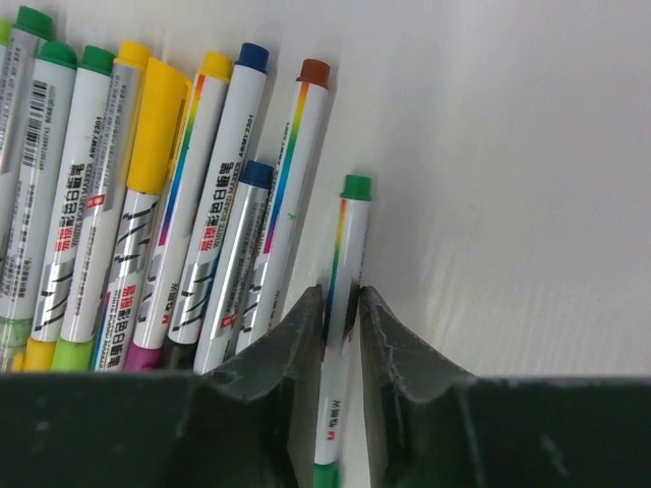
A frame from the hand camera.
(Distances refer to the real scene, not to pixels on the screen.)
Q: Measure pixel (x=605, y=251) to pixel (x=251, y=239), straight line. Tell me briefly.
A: 11.9 centimetres
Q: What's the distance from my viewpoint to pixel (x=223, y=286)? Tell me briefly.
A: 14.7 centimetres or so.
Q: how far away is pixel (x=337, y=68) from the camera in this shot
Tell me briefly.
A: About 14.3 centimetres from the camera.
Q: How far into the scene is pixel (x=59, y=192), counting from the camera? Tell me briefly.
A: Estimated at 14.6 centimetres.
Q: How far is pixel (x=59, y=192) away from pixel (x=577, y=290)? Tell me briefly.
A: Looks like 17.5 centimetres.
